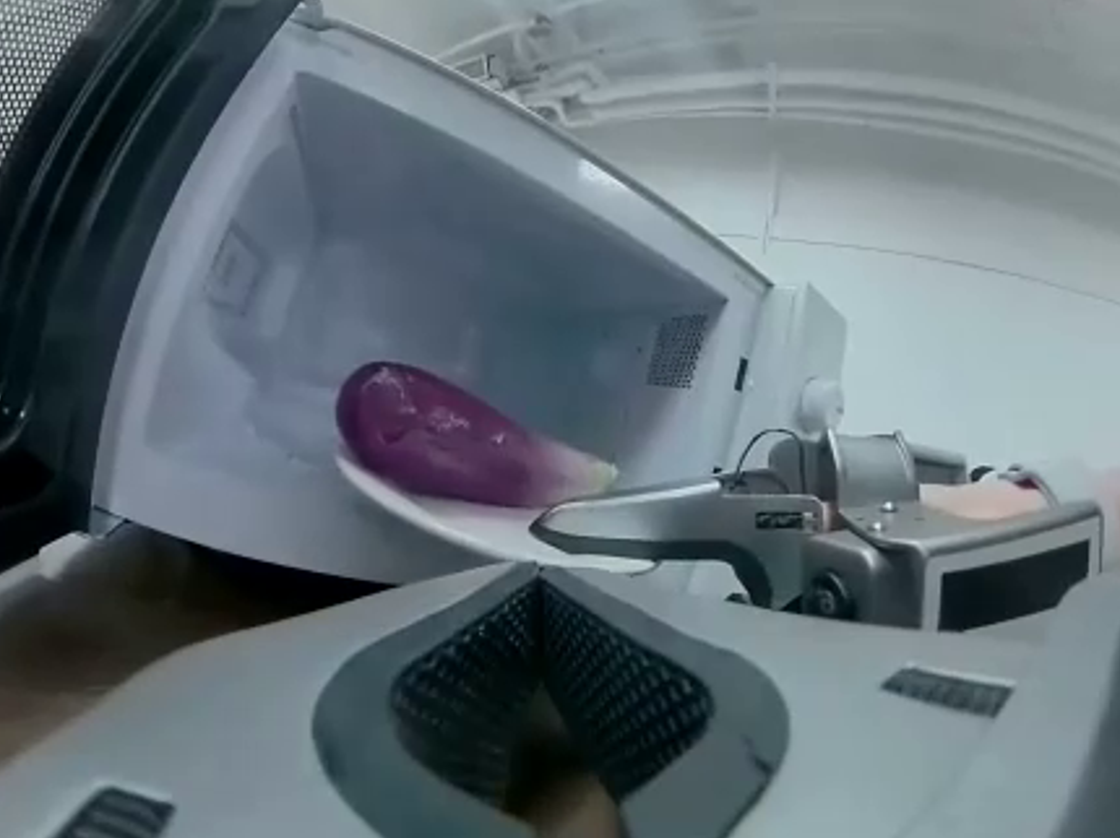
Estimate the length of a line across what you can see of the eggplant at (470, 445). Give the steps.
Real size ≈ 4.4 cm
Opposite edges: (444, 497), (491, 405)
Size in the image = √((491 - 444)² + (497 - 405)²) = 103 px
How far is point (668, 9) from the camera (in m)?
1.917
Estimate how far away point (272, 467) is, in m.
0.146
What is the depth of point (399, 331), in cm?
40.7
